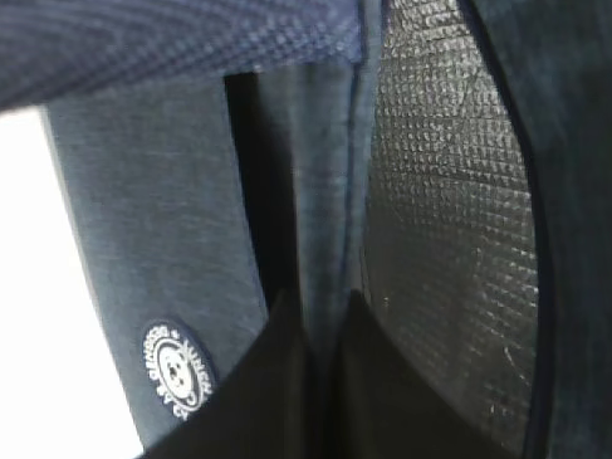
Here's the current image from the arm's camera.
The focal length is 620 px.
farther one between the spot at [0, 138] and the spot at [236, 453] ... The spot at [0, 138].
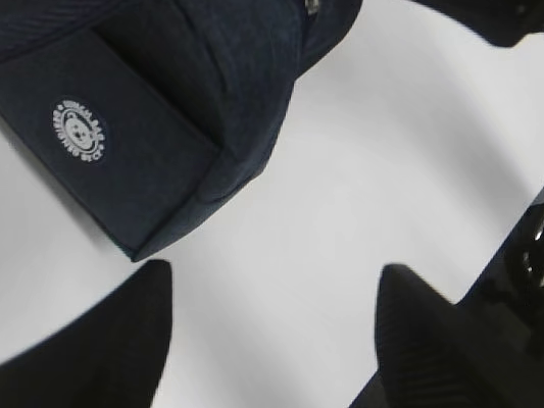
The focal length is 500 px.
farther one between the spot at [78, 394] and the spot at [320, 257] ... The spot at [320, 257].
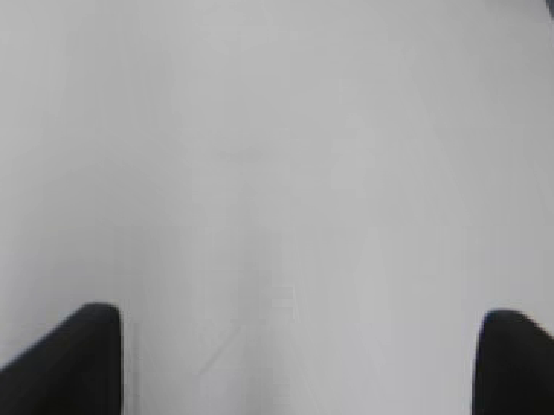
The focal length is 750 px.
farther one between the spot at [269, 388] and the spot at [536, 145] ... The spot at [536, 145].
